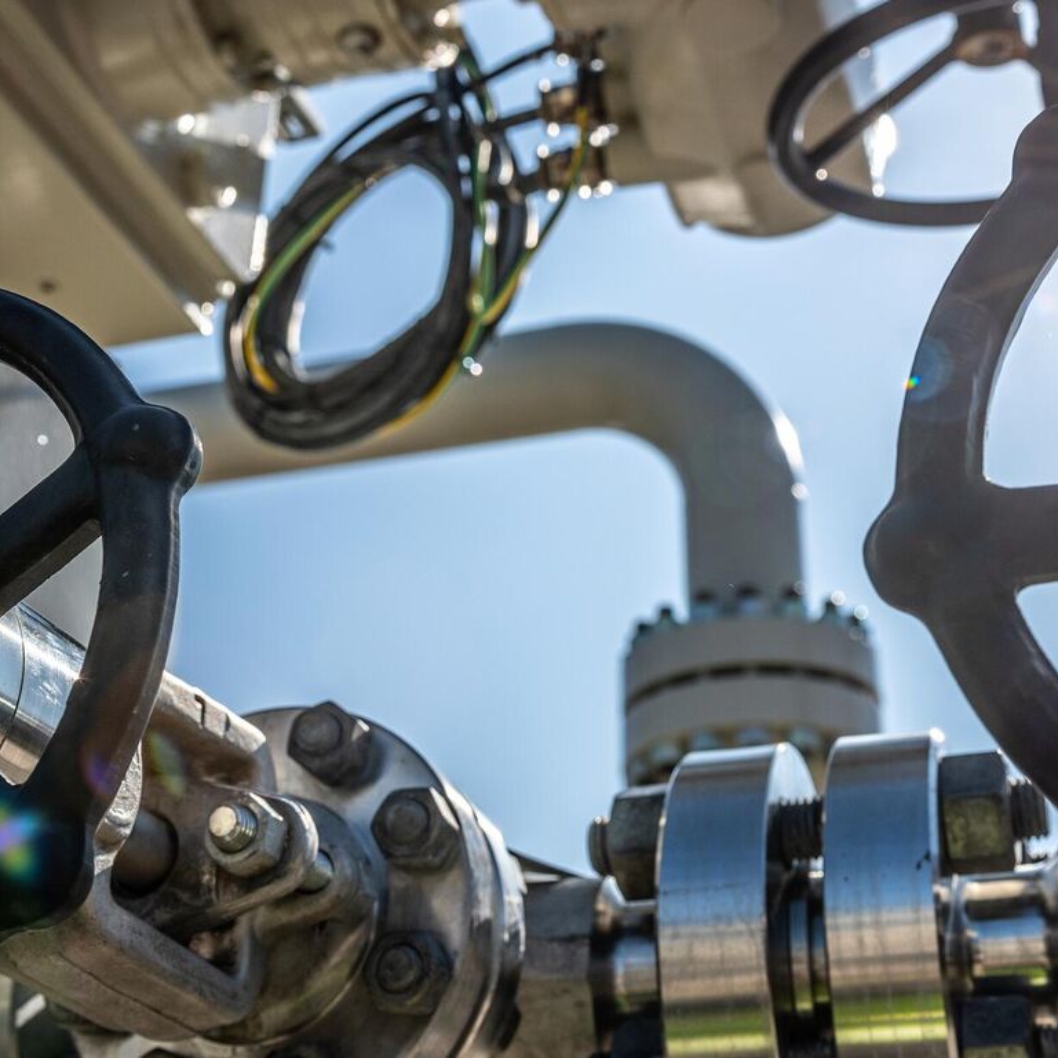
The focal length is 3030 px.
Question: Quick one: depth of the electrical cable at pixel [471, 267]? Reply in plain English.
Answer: Roughly 1.96 meters from the viewpoint.

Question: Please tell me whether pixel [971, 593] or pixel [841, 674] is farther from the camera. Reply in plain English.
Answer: The more distant is pixel [841, 674].

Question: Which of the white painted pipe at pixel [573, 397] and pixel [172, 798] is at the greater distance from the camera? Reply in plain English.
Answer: The white painted pipe at pixel [573, 397], by depth.

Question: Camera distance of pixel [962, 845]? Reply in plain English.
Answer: Close to 1.30 meters.

